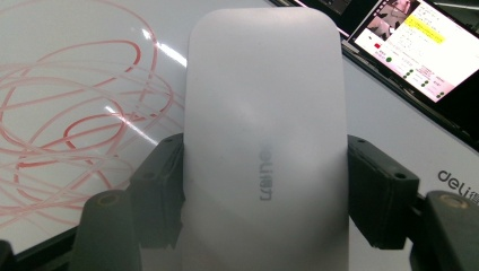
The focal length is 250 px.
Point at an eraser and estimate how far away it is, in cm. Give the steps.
Pixel: (266, 136)
Opposite edges: (184, 139), (346, 139)
Apparent size = 346 - 184 = 162 px
Real size ≈ 5.8 cm
Distance from the camera = focal length * real size / apparent size = 250 * 5.8 / 162 = 9.0 cm
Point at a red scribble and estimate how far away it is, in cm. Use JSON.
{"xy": [72, 130], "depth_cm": 12.1}
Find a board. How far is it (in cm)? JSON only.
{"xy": [72, 34], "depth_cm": 12.5}
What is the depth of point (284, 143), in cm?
8.6
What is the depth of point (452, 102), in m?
1.365
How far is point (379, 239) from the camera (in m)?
0.072
